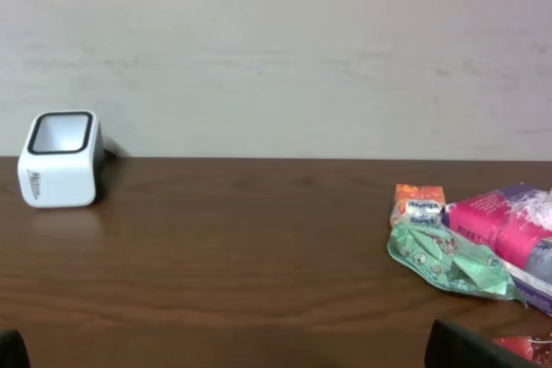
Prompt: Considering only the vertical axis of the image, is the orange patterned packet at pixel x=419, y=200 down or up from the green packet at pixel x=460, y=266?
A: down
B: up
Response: B

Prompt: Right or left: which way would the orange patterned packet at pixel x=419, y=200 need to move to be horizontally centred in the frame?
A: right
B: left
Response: B

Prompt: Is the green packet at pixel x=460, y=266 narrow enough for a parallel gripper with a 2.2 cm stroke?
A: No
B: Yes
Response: A

